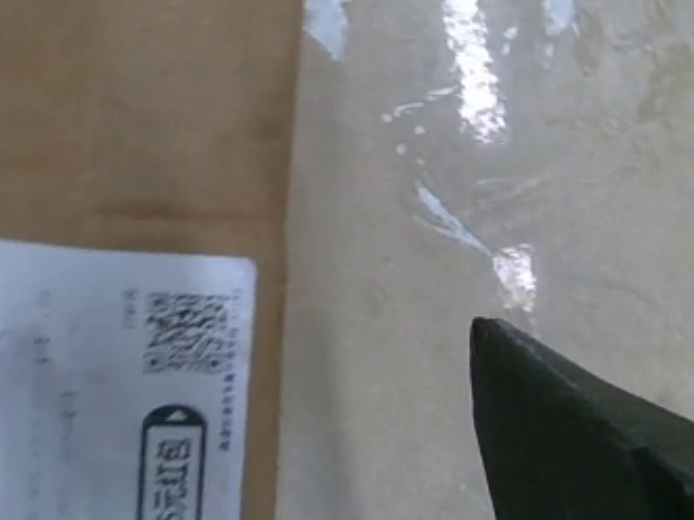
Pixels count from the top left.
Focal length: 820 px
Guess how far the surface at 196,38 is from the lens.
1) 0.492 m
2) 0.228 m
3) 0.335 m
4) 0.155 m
4

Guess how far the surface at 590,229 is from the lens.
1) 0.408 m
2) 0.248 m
2

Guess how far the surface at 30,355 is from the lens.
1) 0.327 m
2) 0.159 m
2

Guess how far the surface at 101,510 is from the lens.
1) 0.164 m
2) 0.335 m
1

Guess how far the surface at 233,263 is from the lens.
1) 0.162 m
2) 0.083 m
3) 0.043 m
1

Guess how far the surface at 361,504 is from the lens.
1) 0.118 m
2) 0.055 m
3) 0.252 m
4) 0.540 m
3

